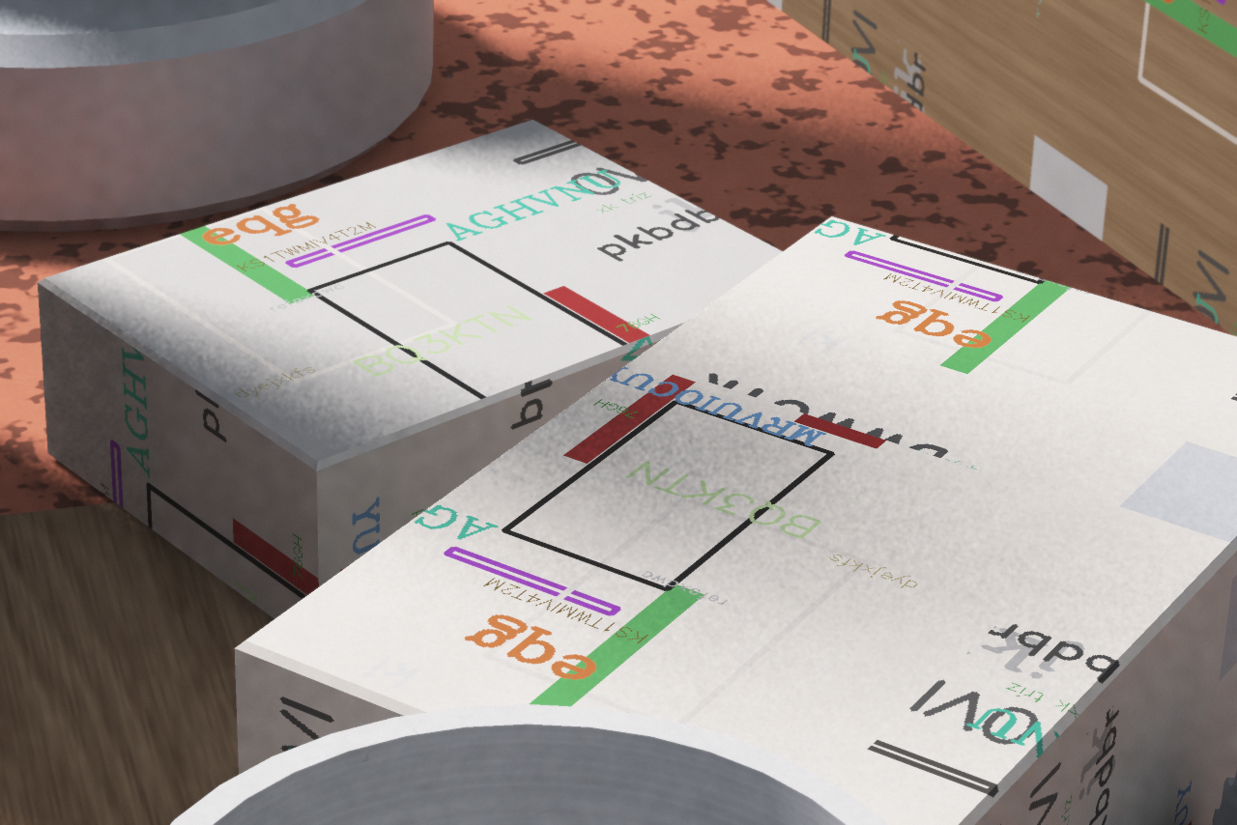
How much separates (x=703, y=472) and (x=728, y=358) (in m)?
0.03

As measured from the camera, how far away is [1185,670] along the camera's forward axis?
0.37 m

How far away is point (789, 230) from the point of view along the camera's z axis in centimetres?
58.5

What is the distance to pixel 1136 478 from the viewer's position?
38.5cm

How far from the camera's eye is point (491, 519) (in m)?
0.37

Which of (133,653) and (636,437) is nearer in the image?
(636,437)

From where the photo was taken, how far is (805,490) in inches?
15.01

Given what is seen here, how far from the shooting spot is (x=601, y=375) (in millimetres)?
483

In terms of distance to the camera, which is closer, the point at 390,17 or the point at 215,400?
the point at 215,400

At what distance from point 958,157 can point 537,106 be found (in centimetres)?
7.5

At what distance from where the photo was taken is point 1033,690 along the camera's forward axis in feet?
1.14

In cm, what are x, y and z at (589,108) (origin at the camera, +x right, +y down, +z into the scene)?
(-0.5, -5.4, 62.6)

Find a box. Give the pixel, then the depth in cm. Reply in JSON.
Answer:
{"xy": [364, 346], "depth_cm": 48.3}

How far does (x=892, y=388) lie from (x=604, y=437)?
0.115 feet

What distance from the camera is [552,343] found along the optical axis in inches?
19.10

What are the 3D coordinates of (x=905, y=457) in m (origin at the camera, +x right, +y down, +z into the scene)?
(0.032, 0.005, 0.388)

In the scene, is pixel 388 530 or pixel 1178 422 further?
pixel 388 530
